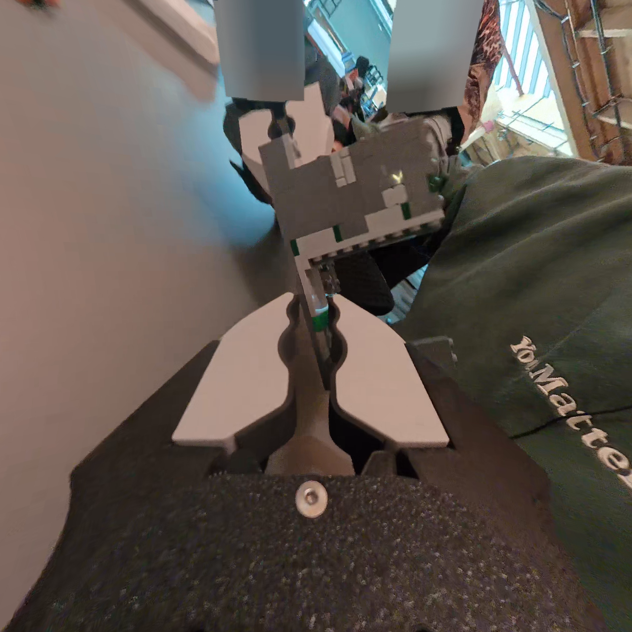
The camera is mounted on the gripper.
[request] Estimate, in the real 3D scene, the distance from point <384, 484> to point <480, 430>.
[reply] Measured in 3D, the distance from point <384, 484> to point <480, 430> is 3.2 centimeters.
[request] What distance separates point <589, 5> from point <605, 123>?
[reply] Taking depth into account, point <589, 5> and point <605, 123> are 146.1 centimeters apart.
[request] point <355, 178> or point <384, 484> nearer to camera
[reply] When point <355, 178> and point <384, 484> are compared by distance to the camera, the closer is point <384, 484>.
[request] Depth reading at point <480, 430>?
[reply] The distance between the lens and point <480, 430> is 6.6 centimeters.
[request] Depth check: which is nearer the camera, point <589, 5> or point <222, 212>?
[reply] Of point <222, 212> and point <589, 5>, the one nearer the lens is point <222, 212>.
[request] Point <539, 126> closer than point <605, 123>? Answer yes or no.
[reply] no
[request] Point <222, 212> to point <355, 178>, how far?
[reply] The estimated distance from point <355, 178> to point <222, 212> is 17.8 centimeters.
